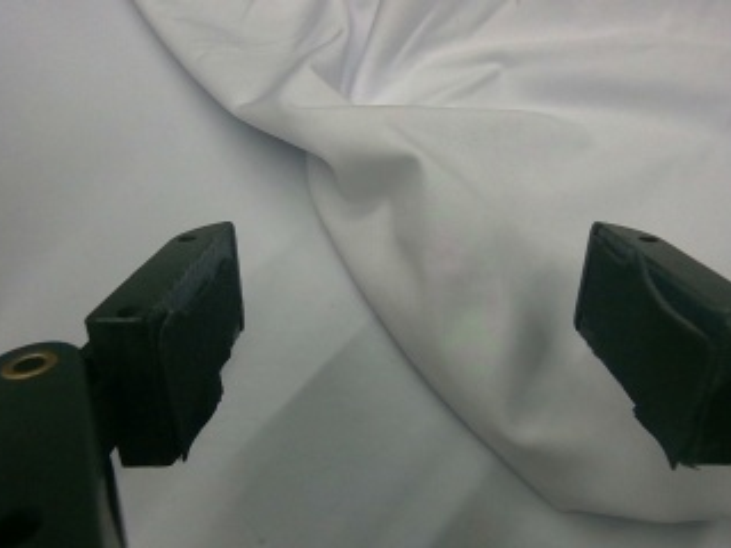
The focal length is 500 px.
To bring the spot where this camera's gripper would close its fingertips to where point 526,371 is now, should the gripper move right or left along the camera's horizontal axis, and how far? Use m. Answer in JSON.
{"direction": "right", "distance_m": 0.031}

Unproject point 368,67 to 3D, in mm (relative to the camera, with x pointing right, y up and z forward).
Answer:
(1, 76, 182)

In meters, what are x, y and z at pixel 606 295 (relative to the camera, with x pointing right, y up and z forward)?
(0.045, -0.004, 0.091)

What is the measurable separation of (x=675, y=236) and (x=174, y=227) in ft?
0.467

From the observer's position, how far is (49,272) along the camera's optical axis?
142mm

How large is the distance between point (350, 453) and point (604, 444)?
5.5 cm

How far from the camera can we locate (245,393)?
11.9 cm

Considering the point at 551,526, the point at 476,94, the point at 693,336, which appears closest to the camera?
the point at 693,336

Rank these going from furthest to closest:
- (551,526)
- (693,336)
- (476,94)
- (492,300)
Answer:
(476,94) → (492,300) → (551,526) → (693,336)

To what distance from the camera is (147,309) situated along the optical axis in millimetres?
70

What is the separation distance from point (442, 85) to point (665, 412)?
133 mm

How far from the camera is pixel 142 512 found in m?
0.106

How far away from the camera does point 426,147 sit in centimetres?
15.1

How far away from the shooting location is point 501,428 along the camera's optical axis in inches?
4.29

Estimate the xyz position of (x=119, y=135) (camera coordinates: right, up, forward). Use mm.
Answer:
(-84, 48, 171)

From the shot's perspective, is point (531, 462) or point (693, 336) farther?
point (531, 462)

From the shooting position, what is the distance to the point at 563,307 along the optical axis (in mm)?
125

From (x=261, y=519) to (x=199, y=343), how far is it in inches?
1.81

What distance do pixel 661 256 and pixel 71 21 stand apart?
0.242 meters

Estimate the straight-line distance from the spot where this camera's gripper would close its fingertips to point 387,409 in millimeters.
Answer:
37

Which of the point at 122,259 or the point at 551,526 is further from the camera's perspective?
the point at 122,259

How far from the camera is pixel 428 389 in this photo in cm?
11.6

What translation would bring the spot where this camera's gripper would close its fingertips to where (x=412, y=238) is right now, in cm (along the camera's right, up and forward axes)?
(0.6, 0.5, 3.2)

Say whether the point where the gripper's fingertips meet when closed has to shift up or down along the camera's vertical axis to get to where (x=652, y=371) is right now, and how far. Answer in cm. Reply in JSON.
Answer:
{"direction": "down", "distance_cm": 2.0}

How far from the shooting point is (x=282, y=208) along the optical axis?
0.149 meters

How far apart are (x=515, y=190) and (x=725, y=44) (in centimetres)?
10.8

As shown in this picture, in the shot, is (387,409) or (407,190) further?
(407,190)
